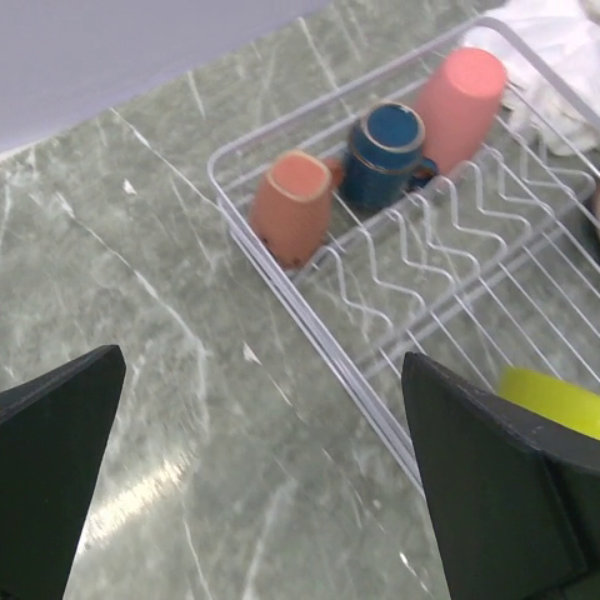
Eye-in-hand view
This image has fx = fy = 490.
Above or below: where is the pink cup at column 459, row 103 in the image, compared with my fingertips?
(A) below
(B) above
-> (B) above
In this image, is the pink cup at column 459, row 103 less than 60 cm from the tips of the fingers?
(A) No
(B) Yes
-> (B) Yes
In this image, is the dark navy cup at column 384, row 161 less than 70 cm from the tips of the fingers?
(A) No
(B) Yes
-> (B) Yes
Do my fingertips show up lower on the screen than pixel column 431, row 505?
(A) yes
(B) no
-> (B) no
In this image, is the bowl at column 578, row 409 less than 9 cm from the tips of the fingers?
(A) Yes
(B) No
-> (B) No
